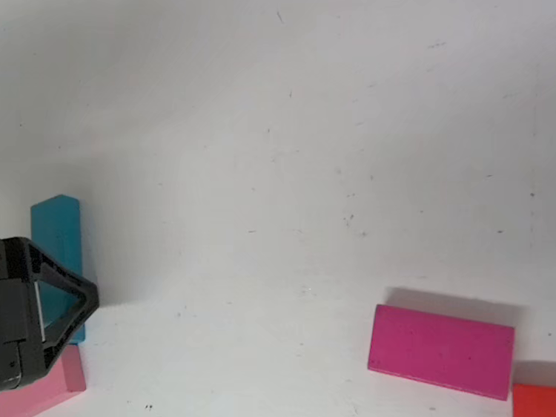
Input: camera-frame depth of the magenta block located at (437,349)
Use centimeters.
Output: 21.8
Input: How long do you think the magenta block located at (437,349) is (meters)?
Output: 0.058
